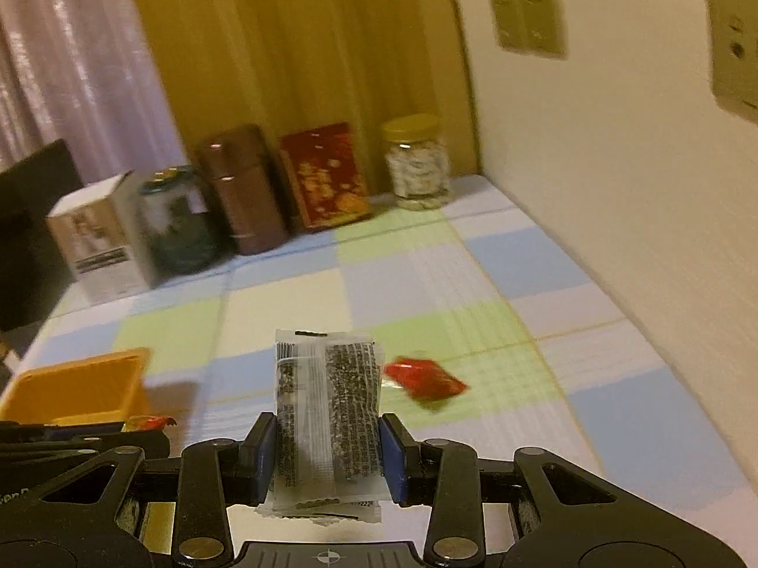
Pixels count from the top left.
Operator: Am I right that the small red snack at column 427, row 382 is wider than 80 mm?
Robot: Nope
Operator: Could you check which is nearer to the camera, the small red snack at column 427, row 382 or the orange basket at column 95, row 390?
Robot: The small red snack
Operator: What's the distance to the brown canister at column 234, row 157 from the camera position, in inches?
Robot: About 23.9 in
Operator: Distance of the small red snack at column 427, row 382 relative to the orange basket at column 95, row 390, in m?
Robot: About 0.374 m
